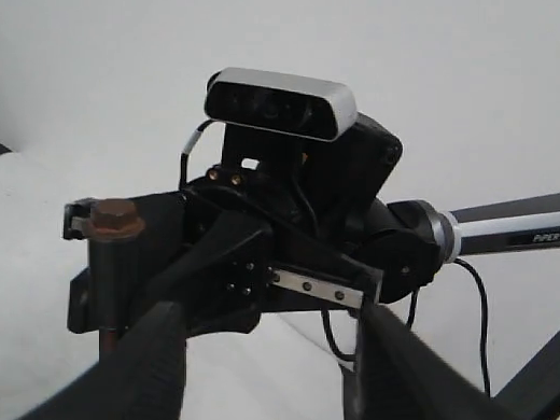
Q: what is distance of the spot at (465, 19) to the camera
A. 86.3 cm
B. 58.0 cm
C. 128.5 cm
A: B
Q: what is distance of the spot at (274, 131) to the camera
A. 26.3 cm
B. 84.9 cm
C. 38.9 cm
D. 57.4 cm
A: A
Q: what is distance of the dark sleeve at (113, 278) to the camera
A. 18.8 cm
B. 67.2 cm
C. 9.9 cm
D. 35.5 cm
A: A
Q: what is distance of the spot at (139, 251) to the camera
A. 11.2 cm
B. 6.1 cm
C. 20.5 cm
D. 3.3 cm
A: C
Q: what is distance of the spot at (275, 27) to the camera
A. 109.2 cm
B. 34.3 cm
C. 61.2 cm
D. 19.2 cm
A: C
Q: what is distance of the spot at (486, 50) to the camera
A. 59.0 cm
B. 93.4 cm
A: A
